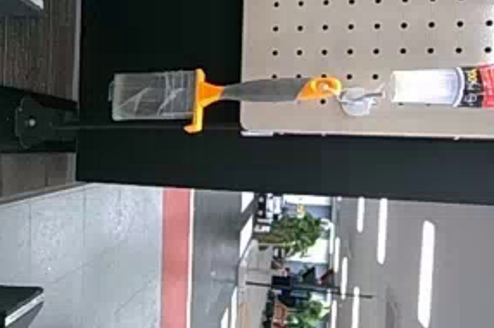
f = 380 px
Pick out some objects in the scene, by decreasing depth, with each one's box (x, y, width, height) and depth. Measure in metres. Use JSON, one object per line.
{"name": "green potted plant", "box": [257, 214, 66, 43], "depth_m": 5.625}
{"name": "white plastic hook", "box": [337, 86, 48, 31], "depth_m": 0.408}

